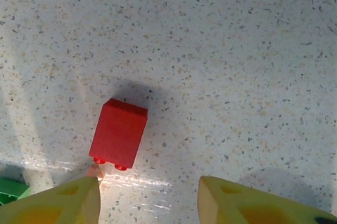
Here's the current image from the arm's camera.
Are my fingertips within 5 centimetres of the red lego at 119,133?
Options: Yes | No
No
